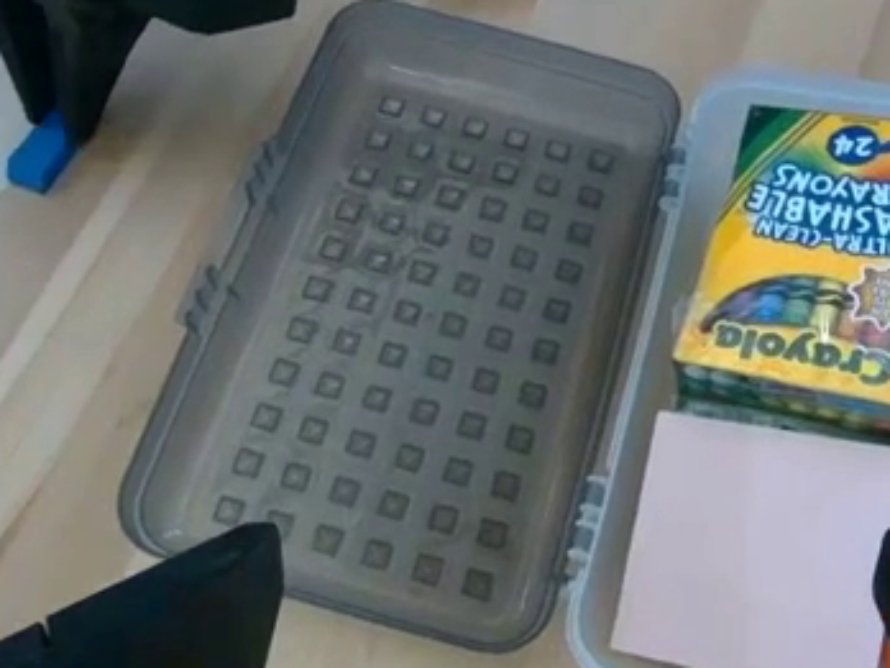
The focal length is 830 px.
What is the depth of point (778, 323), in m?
0.248
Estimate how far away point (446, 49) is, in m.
0.342
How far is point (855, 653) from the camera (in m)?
0.243
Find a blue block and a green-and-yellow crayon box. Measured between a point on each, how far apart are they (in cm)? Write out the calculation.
Blue block: pixel (37, 165), depth ≈ 35.2 cm
Green-and-yellow crayon box: pixel (842, 244), depth ≈ 25.1 cm
Difference across the image ≈ 30.8 cm
Depth difference = 35.2 - 25.1 = 10.1 cm
Total distance = √(difference across the image² + depth difference²) = √(30.8² + 10.1²) = 32.4 cm
